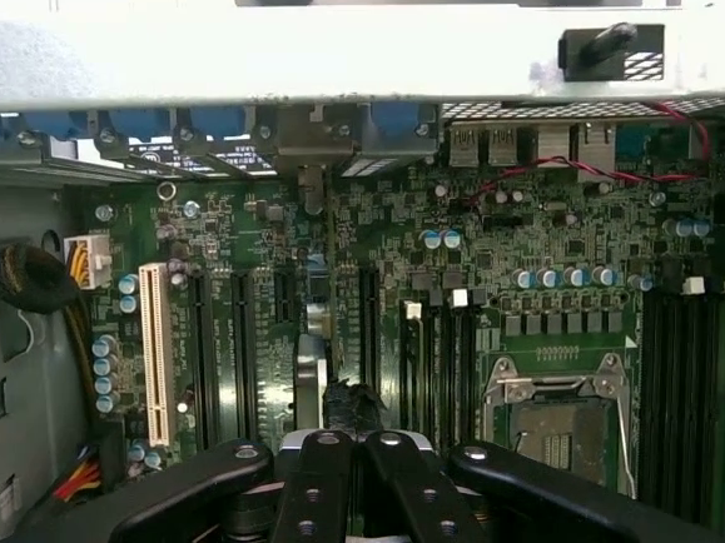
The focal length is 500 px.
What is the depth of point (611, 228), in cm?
24.4
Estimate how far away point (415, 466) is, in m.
0.096
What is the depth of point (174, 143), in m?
0.129
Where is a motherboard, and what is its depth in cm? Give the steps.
Pixel: (517, 312)
Edge pixels: (93, 322), (718, 313)
Size in pixels = √((718 − 93)² + (322 − 313)²) = 625 px
Actual size ≈ 31.1 cm
Distance from the camera = focal length × actual size ÷ size in pixels = 500 × 31.1 ÷ 625 = 24.9 cm
